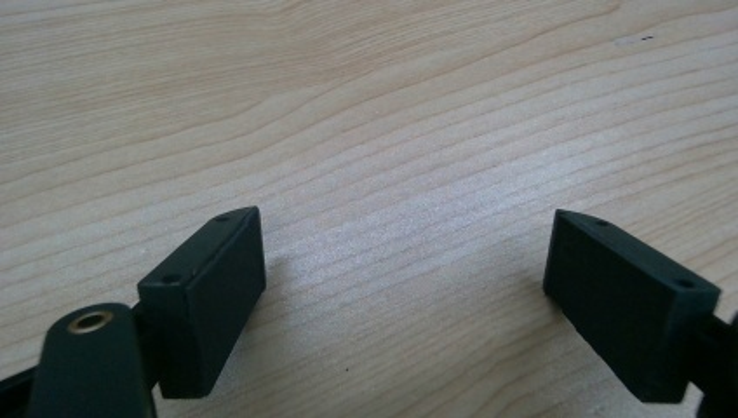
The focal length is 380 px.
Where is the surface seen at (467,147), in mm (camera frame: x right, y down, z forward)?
(34, -22, 131)

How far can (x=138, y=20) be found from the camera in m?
0.160

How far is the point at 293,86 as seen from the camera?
14.4 centimetres

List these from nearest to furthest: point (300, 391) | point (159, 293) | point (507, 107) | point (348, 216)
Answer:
point (159, 293) → point (300, 391) → point (348, 216) → point (507, 107)

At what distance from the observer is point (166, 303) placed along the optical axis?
62 millimetres

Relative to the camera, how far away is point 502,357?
10.1 centimetres

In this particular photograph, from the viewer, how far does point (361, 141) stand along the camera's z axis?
13.2cm

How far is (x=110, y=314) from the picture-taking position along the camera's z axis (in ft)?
0.198

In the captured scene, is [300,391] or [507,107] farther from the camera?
[507,107]

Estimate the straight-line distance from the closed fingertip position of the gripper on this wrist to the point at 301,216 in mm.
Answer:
32

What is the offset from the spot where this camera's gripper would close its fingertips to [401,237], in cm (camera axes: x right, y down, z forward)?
(0.0, 0.1, 0.3)

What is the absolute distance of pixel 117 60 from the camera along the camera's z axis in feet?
0.490

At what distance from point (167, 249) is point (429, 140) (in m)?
0.092

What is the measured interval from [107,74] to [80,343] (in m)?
0.132

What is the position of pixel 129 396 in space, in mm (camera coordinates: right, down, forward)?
(-30, 23, 46)

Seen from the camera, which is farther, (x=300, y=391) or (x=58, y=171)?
(x=58, y=171)

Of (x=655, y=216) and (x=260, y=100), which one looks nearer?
(x=655, y=216)

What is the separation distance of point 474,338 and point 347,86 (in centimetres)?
9.9

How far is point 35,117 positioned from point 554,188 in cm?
18.4

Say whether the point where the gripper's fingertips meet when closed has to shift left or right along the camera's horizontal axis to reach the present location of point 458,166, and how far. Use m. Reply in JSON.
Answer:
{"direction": "right", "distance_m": 0.021}

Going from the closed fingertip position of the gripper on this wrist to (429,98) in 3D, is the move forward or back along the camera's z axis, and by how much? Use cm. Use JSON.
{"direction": "forward", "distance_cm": 2.8}

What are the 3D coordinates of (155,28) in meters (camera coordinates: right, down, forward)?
(-0.090, -0.076, 0.158)

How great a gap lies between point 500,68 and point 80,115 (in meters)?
0.159

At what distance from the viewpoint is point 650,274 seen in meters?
0.064

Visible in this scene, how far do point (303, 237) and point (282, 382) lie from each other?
41 mm

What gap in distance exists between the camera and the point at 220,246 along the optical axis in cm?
7.3

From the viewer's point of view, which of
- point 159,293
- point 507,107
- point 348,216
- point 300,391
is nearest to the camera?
point 159,293
